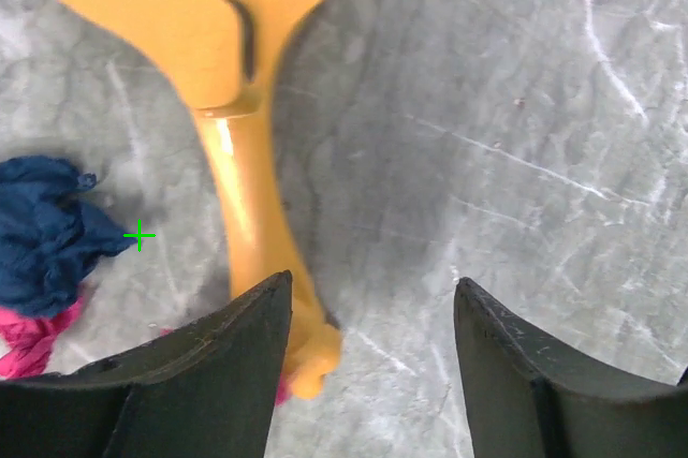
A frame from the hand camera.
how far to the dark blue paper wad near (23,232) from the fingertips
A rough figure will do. ~11 cm
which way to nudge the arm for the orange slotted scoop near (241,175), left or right Left
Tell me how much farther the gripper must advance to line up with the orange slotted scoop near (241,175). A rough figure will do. ~2 cm
